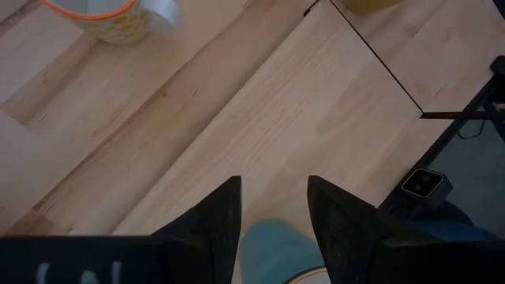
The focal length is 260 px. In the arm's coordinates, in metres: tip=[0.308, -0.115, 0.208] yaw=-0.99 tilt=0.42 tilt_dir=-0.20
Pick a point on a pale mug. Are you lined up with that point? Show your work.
Pale mug: pixel (118, 20)
Going straight down, the gripper lands at: (215, 154)
Gap right in the picture ≈ -0.082 m
Gap up in the picture ≈ 0.110 m
Picture right, in the arm's axes = (cos(yaw), sin(yaw)) = (cos(-0.99), sin(-0.99)) = (0.549, -0.836)
Picture up, in the arm's axes = (-sin(yaw), cos(yaw)) = (0.836, 0.549)
Move = gap right × picture right + gap up × picture up = -0.082 × (0.549, -0.836) + 0.110 × (0.836, 0.549) = (0.047, 0.129) m
Goal = tip + move = (0.308, -0.115) + (0.047, 0.129) = (0.355, 0.014) m
Length of the move = √(0.047² + 0.129²) = 0.137 m
Lined up (within 0.02 m)? 0.137 ≥ 0.02, so no
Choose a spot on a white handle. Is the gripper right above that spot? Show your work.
White handle: pixel (162, 20)
Going straight down, the gripper lands at: (215, 154)
Gap right in the picture ≈ -0.051 m
Gap up in the picture ≈ 0.119 m
Picture right, in the arm's axes = (cos(yaw), sin(yaw)) = (cos(-0.99), sin(-0.99)) = (0.549, -0.836)
Picture up, in the arm's axes = (-sin(yaw), cos(yaw)) = (0.836, 0.549)
Move = gap right × picture right + gap up × picture up = -0.051 × (0.549, -0.836) + 0.119 × (0.836, 0.549) = (0.071, 0.108) m
Goal = tip + move = (0.308, -0.115) + (0.071, 0.108) = (0.379, -0.007) m
Length of the move = √(0.071² + 0.108²) = 0.129 m
Lined up (within 0.02 m)? 0.129 ≥ 0.02, so no
